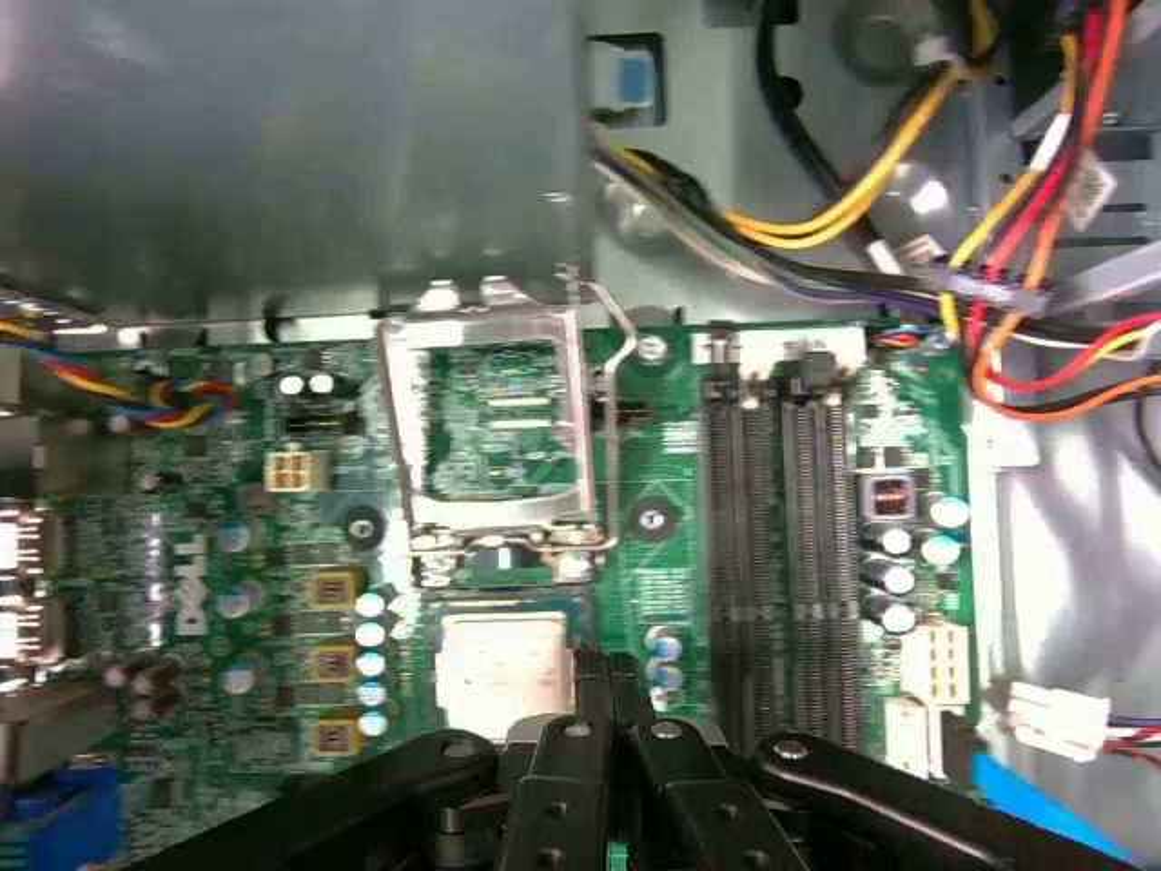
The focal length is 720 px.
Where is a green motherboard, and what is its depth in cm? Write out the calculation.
Location: (784, 581)
Edges: (69, 608), (969, 561)
Apparent size = √((969 − 69)² + (608 − 561)²) = 901 px
Real size ≈ 23.7 cm
Distance = focal length × real size ÷ apparent size = 720 × 23.7 ÷ 901 = 18.9 cm
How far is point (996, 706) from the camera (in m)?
0.190
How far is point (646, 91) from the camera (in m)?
0.198
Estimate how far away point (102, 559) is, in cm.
19.1
